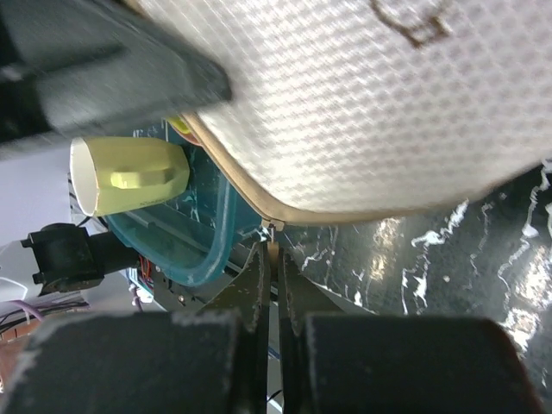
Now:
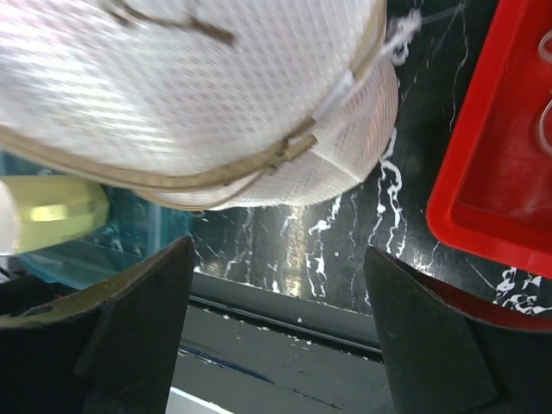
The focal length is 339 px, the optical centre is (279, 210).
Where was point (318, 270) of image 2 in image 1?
[417, 293]
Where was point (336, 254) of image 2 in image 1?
[446, 278]
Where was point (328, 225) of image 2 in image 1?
[440, 239]
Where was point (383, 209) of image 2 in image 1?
[533, 232]
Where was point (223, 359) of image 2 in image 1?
hidden
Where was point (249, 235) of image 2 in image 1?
[334, 232]
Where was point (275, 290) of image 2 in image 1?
[357, 302]
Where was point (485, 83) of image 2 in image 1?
out of view
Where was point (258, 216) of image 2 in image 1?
hidden
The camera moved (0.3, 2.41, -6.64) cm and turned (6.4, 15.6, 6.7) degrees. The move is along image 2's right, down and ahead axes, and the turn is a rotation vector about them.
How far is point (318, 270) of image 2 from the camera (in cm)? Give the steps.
Match in image 1: (417, 293)
Lens distortion: small
Corrected for the turn = (417, 293) rotated by (-6.4, -15.6, -6.7) degrees = (331, 316)
Disparity in y = 316 − 270 = 46 px
Pixels from centre = 316 − 210 = 106 px
Depth = (focal length × move down − pixels from centre × move ahead) / disparity = (339 × 2.41 − 106 × (-6.64)) / 46 = (816.99 − (-703.84)) / 46 = 1520.83 / 46 = 33.1 cm
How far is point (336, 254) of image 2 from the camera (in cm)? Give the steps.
Match in image 1: (446, 278)
Lens distortion: small
Corrected for the turn = (446, 278) rotated by (-6.4, -15.6, -6.7) degrees = (354, 297)
Disparity in y = 297 − 254 = 43 px
Pixels from centre = 297 − 210 = 87 px
Depth = (focal length × move down − pixels from centre × move ahead) / disparity = (339 × 2.41 − 87 × (-6.64)) / 43 = (816.99 − (-577.68)) / 43 = 1394.67 / 43 = 32.4 cm
